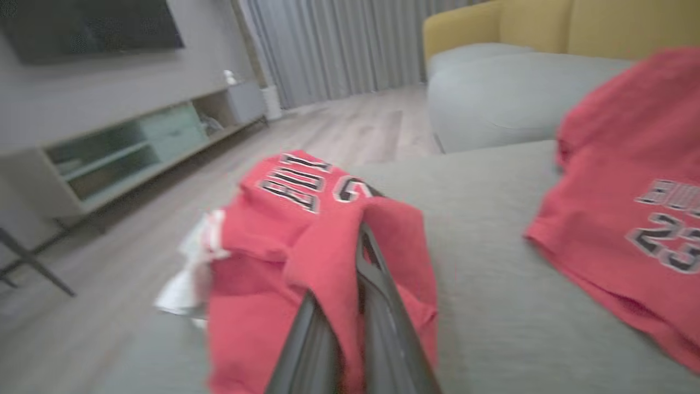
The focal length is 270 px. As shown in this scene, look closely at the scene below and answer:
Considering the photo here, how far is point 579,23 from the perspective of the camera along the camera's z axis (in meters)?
1.15

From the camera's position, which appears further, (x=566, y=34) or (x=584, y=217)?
(x=566, y=34)

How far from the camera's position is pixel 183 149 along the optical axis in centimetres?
188.2

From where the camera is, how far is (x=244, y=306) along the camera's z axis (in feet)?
0.63

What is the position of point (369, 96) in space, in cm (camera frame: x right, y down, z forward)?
(24.2, -140.1, 330.2)

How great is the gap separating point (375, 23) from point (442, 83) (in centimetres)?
261.5

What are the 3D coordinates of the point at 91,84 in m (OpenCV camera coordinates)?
(-1.659, -0.798, 1.623)

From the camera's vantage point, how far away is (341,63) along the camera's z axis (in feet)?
11.35

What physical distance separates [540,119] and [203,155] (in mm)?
2598

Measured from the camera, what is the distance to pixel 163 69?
215.0 centimetres

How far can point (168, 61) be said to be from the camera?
219.3cm

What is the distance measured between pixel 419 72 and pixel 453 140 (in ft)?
9.77

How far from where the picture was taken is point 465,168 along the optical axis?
33.0 cm

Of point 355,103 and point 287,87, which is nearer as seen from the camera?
point 355,103

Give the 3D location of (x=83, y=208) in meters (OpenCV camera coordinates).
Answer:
(-1.332, -0.001, 1.281)

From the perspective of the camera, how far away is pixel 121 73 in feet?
5.96

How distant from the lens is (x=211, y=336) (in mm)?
182

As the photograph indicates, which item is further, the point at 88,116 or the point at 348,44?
the point at 348,44

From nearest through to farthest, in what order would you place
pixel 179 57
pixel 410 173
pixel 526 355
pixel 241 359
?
pixel 526 355
pixel 241 359
pixel 410 173
pixel 179 57

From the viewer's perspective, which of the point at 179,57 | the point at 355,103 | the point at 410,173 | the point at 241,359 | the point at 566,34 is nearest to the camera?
the point at 241,359

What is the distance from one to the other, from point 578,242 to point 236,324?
0.24 m

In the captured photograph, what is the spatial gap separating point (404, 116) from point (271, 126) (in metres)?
1.58

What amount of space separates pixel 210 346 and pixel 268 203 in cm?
11.5
